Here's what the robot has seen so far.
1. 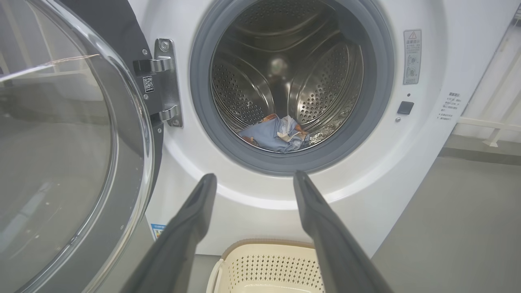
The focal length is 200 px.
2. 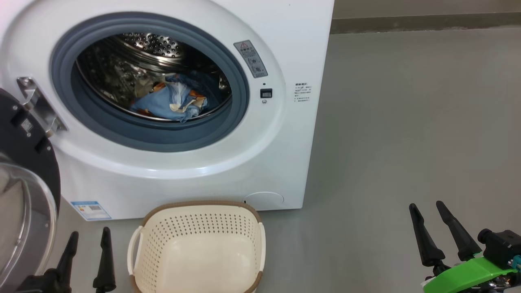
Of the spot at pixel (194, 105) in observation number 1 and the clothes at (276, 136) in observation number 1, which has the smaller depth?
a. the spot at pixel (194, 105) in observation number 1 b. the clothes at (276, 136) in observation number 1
a
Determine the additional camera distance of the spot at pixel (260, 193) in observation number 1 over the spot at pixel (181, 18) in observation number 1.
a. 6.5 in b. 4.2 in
a
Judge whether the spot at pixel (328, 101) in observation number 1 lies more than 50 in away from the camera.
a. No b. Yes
a
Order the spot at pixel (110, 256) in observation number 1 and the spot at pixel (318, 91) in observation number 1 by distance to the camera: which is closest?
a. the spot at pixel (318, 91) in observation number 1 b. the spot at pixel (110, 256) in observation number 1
b
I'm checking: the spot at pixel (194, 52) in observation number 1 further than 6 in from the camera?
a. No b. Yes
b
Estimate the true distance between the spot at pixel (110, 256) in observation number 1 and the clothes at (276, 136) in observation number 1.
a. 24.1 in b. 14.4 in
b
